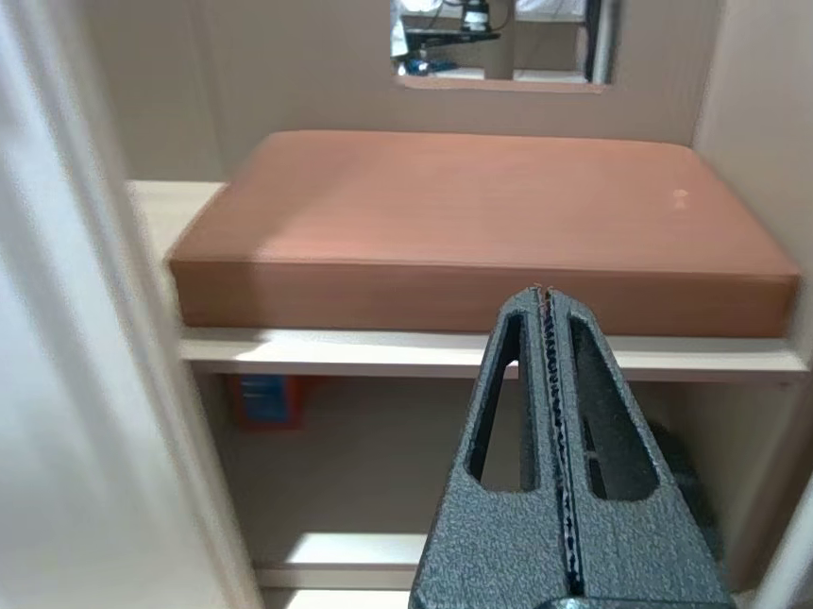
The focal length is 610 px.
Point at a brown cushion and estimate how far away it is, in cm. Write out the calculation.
Location: (373, 229)
Edges: (188, 227), (772, 238)
Size in the image = sqrt((772 - 188)^2 + (238 - 227)^2) = 584 px
Real size: about 67.5 cm
Depth = focal length * real size / size in the image = 610 * 67.5 / 584 = 70.5 cm
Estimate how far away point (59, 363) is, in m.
0.519
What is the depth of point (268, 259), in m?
0.637
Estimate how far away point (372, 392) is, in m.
1.112
